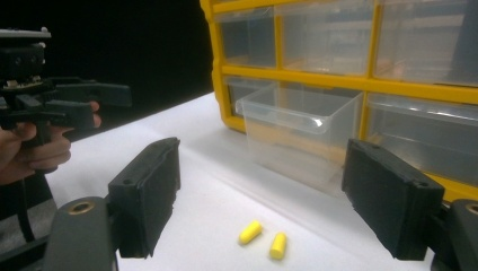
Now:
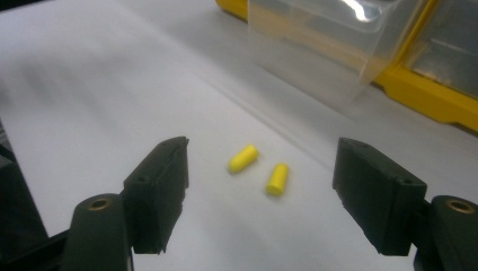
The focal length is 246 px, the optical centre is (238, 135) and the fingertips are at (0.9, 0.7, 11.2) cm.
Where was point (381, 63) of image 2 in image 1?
[342, 151]
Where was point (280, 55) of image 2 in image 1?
[272, 155]
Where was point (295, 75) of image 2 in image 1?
[286, 167]
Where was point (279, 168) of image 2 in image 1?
[279, 236]
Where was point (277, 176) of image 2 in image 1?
[278, 242]
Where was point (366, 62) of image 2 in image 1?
[328, 152]
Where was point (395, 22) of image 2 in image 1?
[338, 126]
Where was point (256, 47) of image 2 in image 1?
[255, 151]
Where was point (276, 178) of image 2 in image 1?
[277, 244]
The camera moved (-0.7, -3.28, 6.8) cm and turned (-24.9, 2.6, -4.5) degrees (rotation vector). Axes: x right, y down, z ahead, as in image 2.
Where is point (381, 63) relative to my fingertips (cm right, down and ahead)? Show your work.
Same point in image 1: (342, 151)
Lens distortion: small
With the camera's turn undone = (342, 151) rotated by (24.9, -2.6, 4.5) degrees = (338, 49)
Parallax in x = 338 − 381 = -43 px
Pixels from centre = 338 − 238 = 100 px
Depth = (focal length × move right − pixels from centre × move ahead) ÷ parallax = (246 × (-0.7) − 100 × 6.8) ÷ (-43) = (-172.2 − 680) ÷ (-43) = -852.2 ÷ (-43) = 19.8 cm
Right of the camera = (x − centre x) × depth ÷ focal length = (381 − 238) × 19.8 ÷ 246 = 11.5 cm
Down from the camera = (y − centre y) × depth ÷ focal length = (63 − 135) × 19.8 ÷ 246 = -5.8 cm
From the fingertips = (right, down, depth) − fingertips = (11.5, -5.8, 19.8) − (0.9, 0.7, 11.2) = (10.6, -6.5, 8.6) cm
Between the fingers? no
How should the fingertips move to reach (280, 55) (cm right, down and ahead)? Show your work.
Same point in image 1: (272, 155)
Lens distortion: small
With the camera's turn undone = (272, 155) rotated by (24.9, -2.6, 4.5) degrees = (265, 47)
Parallax in x = 265 − 280 = -15 px
Pixels from centre = 265 − 238 = 27 px
Depth = (focal length × move right − pixels from centre × move ahead) ÷ parallax = (246 × (-0.7) − 27 × 6.8) ÷ (-15) = (-172.2 − 183.6) ÷ (-15) = -355.8 ÷ (-15) = 23.7 cm
Right of the camera = (x − centre x) × depth ÷ focal length = (280 − 238) × 23.7 ÷ 246 = 4.0 cm
Down from the camera = (y − centre y) × depth ÷ focal length = (55 − 135) × 23.7 ÷ 246 = -7.7 cm
From the fingertips = (right, down, depth) − fingertips = (4.0, -7.7, 23.7) − (0.9, 0.7, 11.2) = (3.1, -8.4, 12.5) cm
Between the fingers? no
